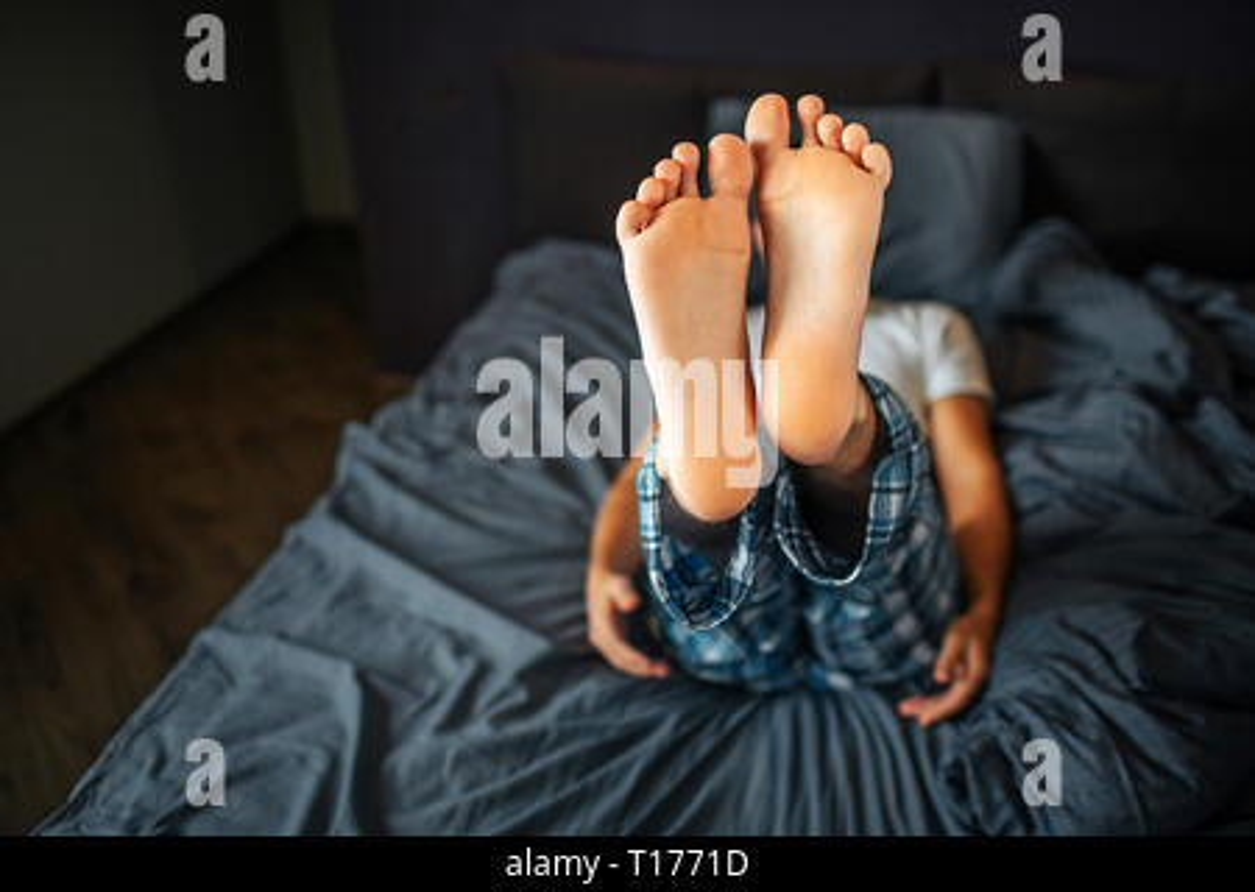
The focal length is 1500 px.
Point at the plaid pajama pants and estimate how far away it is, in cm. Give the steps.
Position in the image: (812, 583)
Opposite edges: (659, 620), (952, 544)
Size in the image = √((952 - 659)² + (620 - 544)²) = 303 px
Real size ≈ 34.0 cm
Depth = focal length × real size / size in the image = 1500 × 34.0 / 303 = 168.3 cm
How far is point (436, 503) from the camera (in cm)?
208.9
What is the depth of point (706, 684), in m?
1.815
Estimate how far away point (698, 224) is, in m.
1.474
